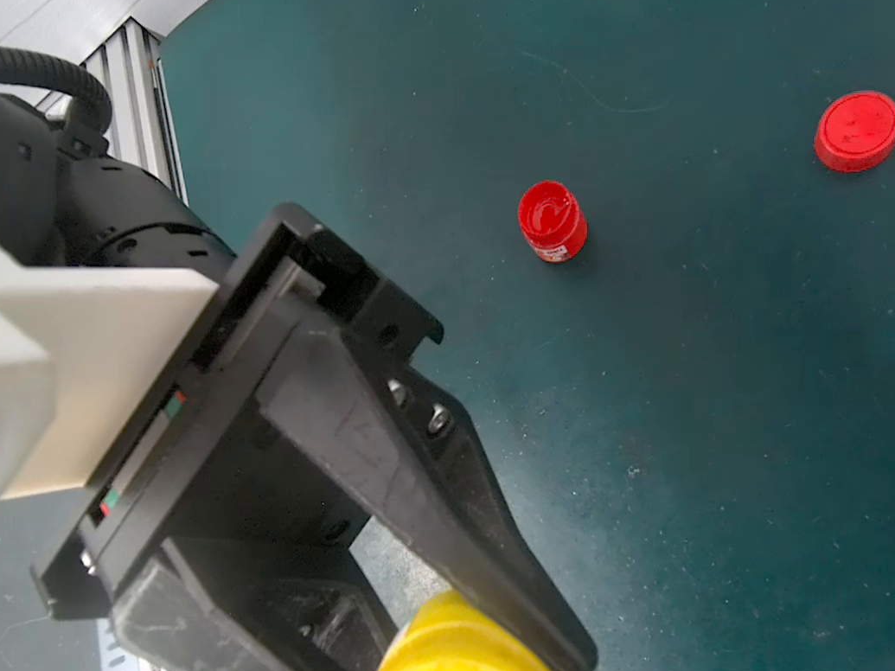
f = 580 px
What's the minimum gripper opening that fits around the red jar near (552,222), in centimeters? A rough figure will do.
Roughly 3 centimeters.

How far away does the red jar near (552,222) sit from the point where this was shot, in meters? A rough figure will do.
Depth: 0.31 meters.

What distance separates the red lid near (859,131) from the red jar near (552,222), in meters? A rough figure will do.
They're about 0.15 meters apart.

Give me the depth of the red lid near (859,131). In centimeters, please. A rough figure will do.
I'd say 28 centimeters.

